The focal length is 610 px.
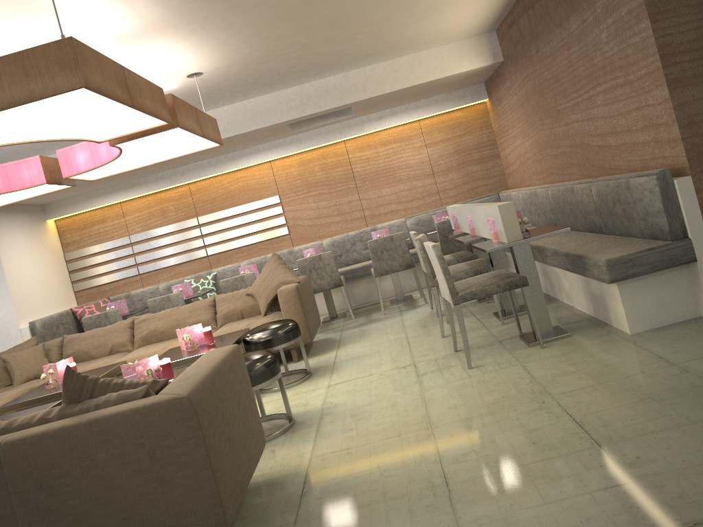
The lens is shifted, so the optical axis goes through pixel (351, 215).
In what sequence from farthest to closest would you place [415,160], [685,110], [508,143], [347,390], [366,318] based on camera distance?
[415,160], [508,143], [366,318], [347,390], [685,110]

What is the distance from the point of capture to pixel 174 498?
2.04 meters

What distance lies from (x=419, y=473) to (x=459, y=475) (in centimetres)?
18

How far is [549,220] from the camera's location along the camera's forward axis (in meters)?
5.51

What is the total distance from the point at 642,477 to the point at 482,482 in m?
0.54

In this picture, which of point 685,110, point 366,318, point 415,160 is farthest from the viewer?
point 415,160

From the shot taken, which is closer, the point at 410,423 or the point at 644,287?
the point at 410,423

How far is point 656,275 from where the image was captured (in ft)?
11.1

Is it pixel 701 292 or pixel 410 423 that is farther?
pixel 701 292

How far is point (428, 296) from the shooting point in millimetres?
6466

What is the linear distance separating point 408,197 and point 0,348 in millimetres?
4872

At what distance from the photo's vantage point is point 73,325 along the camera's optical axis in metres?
7.16

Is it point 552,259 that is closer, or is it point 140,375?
point 140,375

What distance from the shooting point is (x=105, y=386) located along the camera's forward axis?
2304mm

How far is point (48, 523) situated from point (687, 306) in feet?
10.6

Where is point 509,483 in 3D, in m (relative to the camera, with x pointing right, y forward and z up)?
(0.56, 2.14, -0.94)

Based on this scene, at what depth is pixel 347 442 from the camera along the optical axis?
2.94 meters

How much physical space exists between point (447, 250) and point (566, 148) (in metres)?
1.61

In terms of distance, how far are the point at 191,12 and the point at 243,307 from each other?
269cm

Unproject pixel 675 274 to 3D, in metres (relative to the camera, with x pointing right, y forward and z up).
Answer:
(1.81, 3.39, -0.33)

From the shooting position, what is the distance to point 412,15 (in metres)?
4.96

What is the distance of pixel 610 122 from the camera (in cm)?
410

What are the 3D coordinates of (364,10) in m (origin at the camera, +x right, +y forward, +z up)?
(0.09, 4.51, 1.53)
